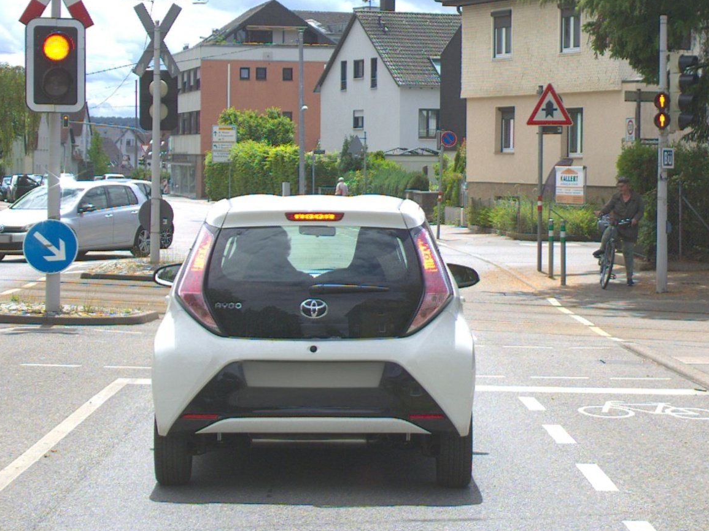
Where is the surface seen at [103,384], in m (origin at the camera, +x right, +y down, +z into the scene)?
(-1.94, 0.91, 16.32)

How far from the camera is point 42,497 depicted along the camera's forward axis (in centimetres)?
1029

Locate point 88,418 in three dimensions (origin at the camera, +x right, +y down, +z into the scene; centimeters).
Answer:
(-174, 100, 1384)

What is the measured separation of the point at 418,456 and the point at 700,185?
2441 centimetres

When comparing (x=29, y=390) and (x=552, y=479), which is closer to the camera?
(x=552, y=479)

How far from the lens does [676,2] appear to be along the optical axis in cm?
3443

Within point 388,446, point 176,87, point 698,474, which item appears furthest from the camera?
point 176,87

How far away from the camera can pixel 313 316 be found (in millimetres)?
10228

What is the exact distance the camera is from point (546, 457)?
12.2 meters

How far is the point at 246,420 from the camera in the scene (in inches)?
399

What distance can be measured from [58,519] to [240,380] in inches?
45.3

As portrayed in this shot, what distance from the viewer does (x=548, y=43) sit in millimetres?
60036

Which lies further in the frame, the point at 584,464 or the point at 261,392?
the point at 584,464

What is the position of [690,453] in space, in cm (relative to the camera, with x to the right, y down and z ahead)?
(198, 110, 1239)

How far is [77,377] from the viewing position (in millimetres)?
16810

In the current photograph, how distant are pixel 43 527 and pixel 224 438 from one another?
3.73ft

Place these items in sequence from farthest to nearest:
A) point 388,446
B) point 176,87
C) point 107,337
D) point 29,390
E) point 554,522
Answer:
point 176,87 > point 107,337 > point 29,390 > point 388,446 > point 554,522

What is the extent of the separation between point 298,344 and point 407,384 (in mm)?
589

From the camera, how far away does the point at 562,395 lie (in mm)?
16083

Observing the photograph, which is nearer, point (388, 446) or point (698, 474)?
point (388, 446)

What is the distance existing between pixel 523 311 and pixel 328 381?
17.8 meters

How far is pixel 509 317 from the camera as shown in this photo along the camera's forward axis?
26.5 meters

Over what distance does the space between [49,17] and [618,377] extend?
8156 mm
